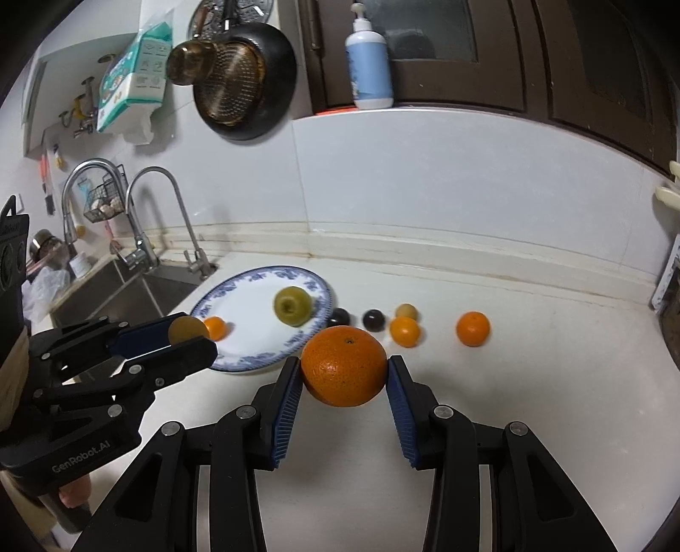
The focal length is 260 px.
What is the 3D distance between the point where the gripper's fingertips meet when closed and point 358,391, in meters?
0.026

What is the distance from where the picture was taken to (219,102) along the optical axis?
12.33 inches

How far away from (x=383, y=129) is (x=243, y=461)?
38.9 cm

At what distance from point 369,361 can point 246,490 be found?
7.4cm

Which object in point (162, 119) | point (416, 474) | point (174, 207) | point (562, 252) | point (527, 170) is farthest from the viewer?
point (174, 207)

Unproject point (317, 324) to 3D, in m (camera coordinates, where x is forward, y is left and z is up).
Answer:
(0.316, 0.032, -0.039)

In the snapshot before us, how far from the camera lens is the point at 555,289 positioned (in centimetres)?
32.6

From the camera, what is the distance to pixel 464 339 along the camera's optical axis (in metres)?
0.267

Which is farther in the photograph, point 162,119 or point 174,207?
point 174,207

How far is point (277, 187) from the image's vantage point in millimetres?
436

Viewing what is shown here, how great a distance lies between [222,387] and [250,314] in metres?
0.124

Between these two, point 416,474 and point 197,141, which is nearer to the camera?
point 416,474

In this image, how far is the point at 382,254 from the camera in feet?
1.405

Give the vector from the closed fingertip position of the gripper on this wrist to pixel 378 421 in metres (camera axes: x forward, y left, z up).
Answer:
(0.089, -0.031, -0.083)

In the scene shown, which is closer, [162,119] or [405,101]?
[405,101]

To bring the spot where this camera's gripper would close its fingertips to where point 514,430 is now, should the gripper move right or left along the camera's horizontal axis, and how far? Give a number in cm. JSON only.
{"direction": "right", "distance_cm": 5.4}

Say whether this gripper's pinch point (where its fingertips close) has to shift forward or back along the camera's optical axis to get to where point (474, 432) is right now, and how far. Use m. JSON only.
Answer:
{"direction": "back", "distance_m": 0.065}

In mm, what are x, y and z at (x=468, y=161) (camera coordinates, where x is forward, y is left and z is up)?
(302, -173, 181)

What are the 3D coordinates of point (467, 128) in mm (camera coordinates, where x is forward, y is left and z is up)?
(272, -166, 220)

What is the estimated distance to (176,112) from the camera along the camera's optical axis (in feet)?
1.264

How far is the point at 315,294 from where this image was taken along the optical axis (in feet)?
1.209

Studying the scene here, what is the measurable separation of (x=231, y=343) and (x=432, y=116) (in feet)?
1.332

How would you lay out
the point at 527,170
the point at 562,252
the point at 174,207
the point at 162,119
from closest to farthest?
the point at 527,170 → the point at 562,252 → the point at 162,119 → the point at 174,207

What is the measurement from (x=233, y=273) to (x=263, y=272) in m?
0.083

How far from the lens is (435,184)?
340 mm

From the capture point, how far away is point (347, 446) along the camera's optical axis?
20.2cm

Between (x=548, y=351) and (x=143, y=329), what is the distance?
39.6 centimetres
